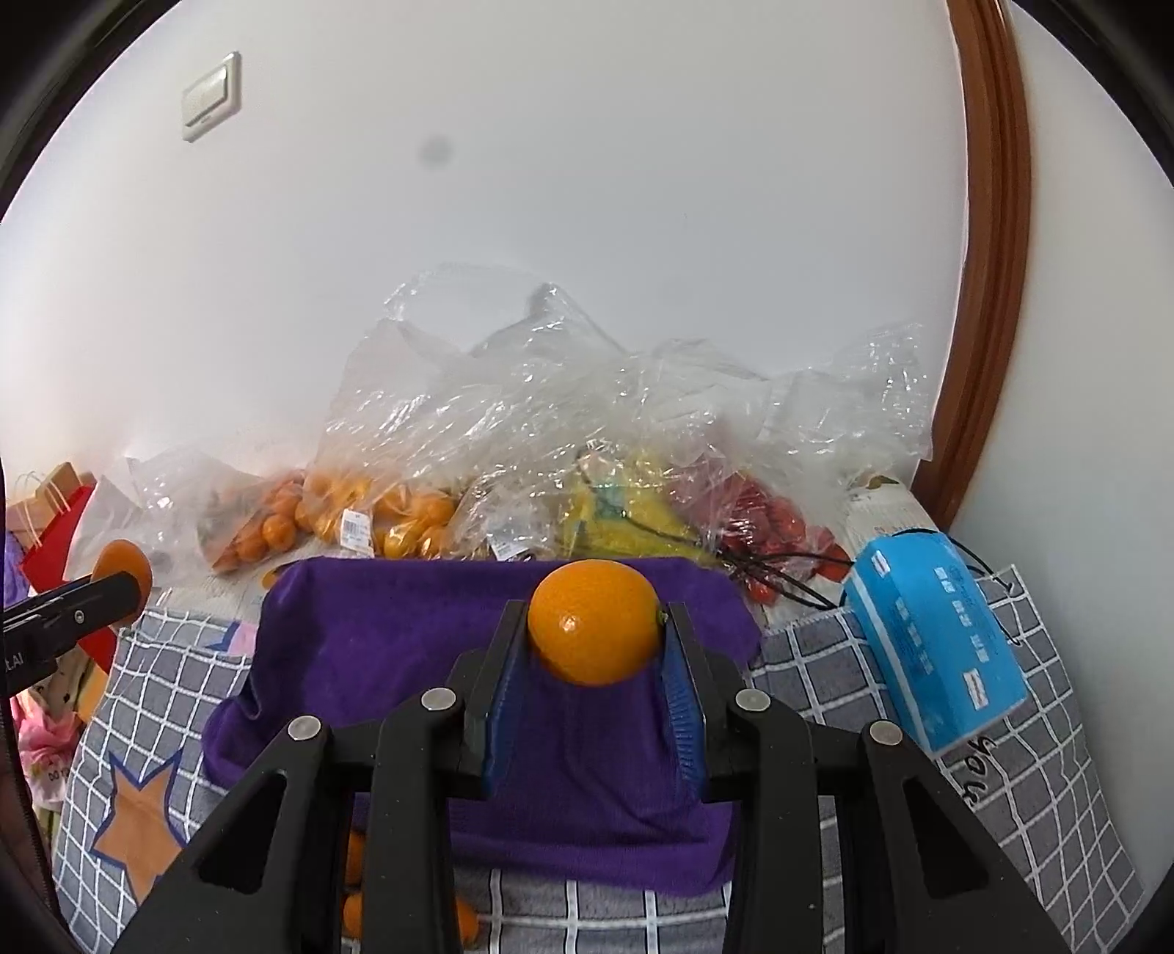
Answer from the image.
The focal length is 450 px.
In a left-to-right scan of the image, is the blue tissue pack met after or before the midpoint?
Answer:
after
If the blue tissue pack and the orange at (593, 621) were lined up directly in front of the lens without changing how far each is from it, which would stay fully visible, the blue tissue pack or the orange at (593, 621)?
Answer:
the orange
Seen from the camera, which direction should I sweep my arm to get from the blue tissue pack over to the orange at (593, 621): left or right?
Answer:
left
If the lens is focused on the orange at (593, 621), should I tell the photographer to turn the focus nearer or farther to sharpen the blue tissue pack?
Answer:
farther
